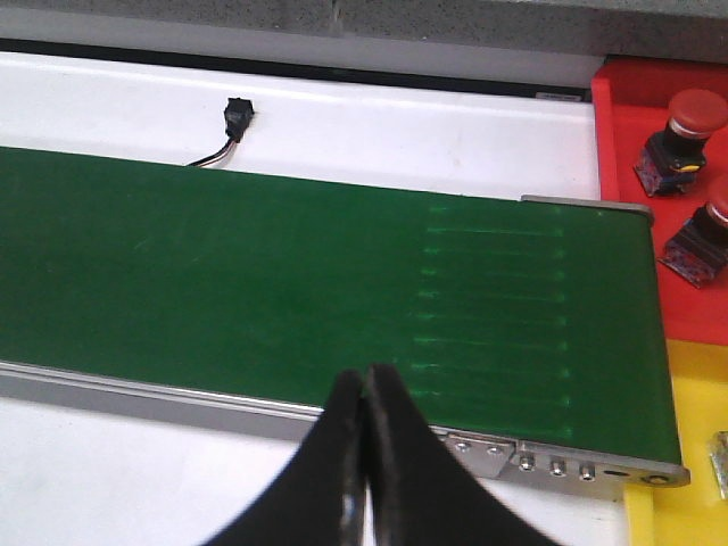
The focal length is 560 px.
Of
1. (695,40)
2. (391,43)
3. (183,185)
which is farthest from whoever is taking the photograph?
(391,43)

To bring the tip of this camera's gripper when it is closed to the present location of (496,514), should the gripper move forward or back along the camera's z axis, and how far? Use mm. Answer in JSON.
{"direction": "back", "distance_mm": 52}

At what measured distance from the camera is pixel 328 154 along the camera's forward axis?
1.535 feet

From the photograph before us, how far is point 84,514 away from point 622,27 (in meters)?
0.481

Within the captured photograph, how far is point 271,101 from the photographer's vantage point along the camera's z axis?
50.4cm

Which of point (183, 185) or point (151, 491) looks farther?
point (183, 185)

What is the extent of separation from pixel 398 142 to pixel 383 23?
94 mm

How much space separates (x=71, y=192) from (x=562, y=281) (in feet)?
1.015

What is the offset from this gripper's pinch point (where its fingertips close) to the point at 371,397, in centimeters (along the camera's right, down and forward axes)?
(-0.1, -0.8, -1.9)

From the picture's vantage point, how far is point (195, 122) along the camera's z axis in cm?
49.4

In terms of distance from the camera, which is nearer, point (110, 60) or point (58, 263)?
point (58, 263)

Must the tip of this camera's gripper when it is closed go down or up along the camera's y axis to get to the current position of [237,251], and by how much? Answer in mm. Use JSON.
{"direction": "up", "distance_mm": 37}

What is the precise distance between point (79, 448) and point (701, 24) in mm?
503

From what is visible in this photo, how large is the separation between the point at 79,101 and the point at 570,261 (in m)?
0.445

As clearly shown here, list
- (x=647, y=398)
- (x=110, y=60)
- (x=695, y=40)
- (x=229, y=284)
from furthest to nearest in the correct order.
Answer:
(x=110, y=60) > (x=695, y=40) > (x=229, y=284) > (x=647, y=398)

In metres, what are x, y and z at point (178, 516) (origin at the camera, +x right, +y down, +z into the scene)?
(-0.103, 0.146, 0.320)

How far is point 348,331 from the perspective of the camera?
304 mm

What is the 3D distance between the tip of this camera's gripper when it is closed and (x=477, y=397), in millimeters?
179

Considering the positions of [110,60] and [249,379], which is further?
[110,60]

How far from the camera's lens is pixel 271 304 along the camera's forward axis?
315 millimetres

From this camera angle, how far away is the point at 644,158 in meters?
0.422

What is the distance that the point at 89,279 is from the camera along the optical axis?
1.080ft

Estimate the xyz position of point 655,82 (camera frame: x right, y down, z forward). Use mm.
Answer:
(237, -143, 454)

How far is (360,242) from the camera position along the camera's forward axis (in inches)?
13.19

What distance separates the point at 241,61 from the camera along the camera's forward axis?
1.743 feet

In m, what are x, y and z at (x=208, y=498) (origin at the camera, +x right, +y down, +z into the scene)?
(-0.087, 0.138, 0.325)

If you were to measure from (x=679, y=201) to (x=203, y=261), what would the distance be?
345 millimetres
